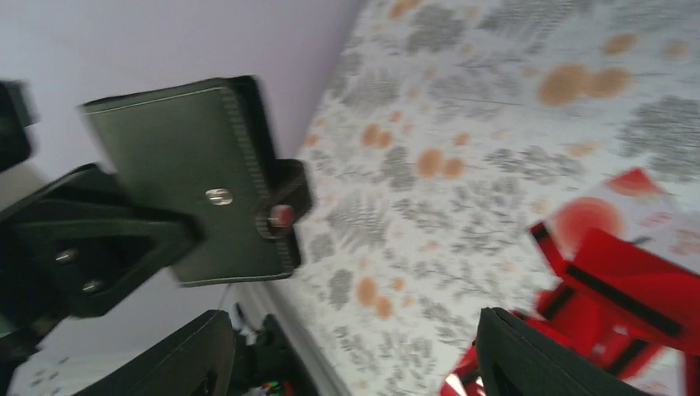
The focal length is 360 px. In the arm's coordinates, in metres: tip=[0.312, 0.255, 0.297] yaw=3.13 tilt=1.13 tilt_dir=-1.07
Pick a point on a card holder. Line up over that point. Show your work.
Card holder: at (186, 177)
Spot straight below the gripper: (636, 360)
Error right in the image ≈ -0.082 m
Error up in the image ≈ 0.069 m
Image right, in the arm's axes = (cos(yaw), sin(yaw)) = (cos(3.13), sin(3.13)) = (-1.000, 0.012)
Image up, in the arm's axes = (-sin(yaw), cos(yaw)) = (-0.012, -1.000)
Move = error right × image right + error up × image up = -0.082 × (-1.000, 0.012) + 0.069 × (-0.012, -1.000) = (0.081, -0.070) m
New position = tip + move = (0.312, 0.255) + (0.081, -0.070) = (0.393, 0.185) m
Length of the move = √(0.081² + (-0.070)²) = 0.107 m
Lined up before the move (within 0.02 m)? 0.107 ≥ 0.02, so no
